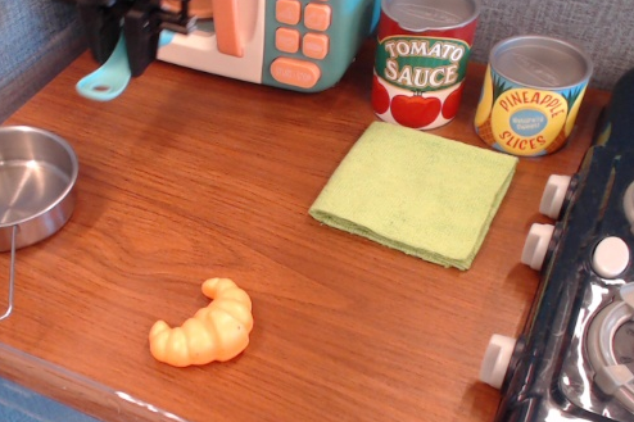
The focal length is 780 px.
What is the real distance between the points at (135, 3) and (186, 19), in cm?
3.8
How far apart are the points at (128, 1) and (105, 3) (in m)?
0.01
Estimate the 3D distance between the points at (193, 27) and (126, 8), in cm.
4.5
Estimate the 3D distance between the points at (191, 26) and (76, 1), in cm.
8.2
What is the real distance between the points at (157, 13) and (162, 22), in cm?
0.6
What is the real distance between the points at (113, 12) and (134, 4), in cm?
1.5
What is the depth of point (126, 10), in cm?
50.2
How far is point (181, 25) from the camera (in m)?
0.49
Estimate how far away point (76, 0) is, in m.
0.51
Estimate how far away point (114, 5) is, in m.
0.50
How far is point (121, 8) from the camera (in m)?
0.50
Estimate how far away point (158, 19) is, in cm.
49.7
